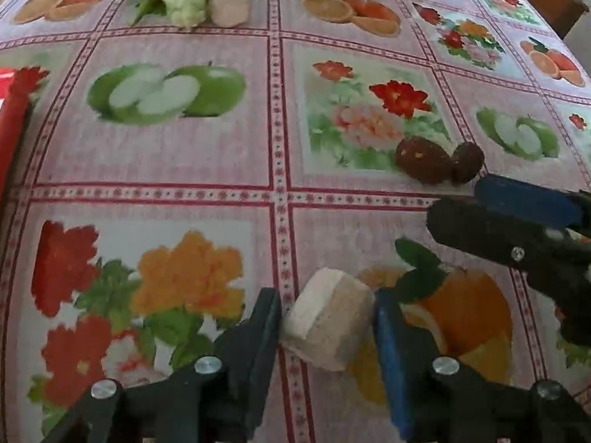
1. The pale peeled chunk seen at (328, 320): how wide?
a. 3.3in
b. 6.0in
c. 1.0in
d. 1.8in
c
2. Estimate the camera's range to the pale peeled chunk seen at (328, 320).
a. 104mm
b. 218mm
a
